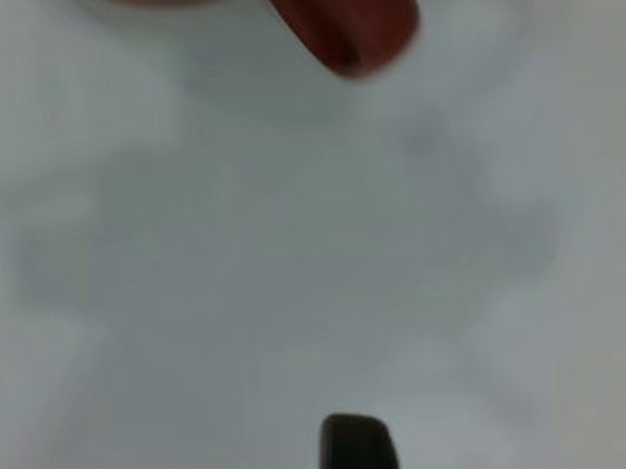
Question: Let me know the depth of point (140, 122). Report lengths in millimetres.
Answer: 297

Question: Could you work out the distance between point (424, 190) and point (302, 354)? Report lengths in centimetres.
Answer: 6.2

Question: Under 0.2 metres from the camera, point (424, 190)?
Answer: No

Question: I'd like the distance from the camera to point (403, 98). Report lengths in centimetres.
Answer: 31.7

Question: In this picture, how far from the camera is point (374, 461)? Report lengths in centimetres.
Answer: 11.2

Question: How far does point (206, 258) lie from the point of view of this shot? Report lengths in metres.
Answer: 0.311

